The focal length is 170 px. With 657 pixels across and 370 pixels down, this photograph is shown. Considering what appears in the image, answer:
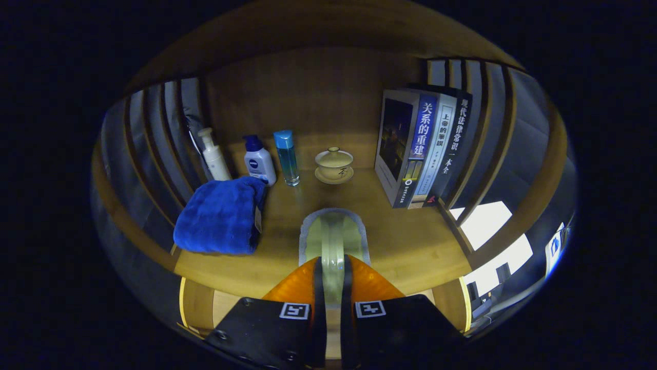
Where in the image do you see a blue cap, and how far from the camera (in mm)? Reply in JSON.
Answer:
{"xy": [253, 144], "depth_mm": 310}

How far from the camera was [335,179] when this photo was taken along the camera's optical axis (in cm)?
37.1

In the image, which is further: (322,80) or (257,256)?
(322,80)

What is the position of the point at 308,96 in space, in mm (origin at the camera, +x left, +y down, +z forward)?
(51, -237, 307)

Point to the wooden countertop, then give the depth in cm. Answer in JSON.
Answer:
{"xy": [410, 246], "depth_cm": 24.2}

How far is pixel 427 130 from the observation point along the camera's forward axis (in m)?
0.204

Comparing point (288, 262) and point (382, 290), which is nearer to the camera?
point (382, 290)

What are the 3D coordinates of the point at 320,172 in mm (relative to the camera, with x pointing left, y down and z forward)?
(29, -52, 382)

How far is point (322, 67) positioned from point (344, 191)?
322 millimetres

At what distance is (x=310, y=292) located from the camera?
81mm

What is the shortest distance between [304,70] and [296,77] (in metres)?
0.024

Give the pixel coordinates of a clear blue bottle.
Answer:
(287, 156)

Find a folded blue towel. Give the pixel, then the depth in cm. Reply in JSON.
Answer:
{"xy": [220, 216], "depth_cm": 22.3}

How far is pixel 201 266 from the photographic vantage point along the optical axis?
19.6cm

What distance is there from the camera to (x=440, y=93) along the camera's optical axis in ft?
0.510

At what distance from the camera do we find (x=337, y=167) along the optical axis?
342 mm

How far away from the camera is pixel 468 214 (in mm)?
213

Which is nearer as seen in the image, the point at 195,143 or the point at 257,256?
the point at 257,256

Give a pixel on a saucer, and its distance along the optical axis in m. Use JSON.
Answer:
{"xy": [338, 181], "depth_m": 0.373}

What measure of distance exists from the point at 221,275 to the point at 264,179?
255 millimetres

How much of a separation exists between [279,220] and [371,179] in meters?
0.243

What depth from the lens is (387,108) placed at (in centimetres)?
29.7

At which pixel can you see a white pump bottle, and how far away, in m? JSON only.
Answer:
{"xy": [214, 156], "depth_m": 0.305}
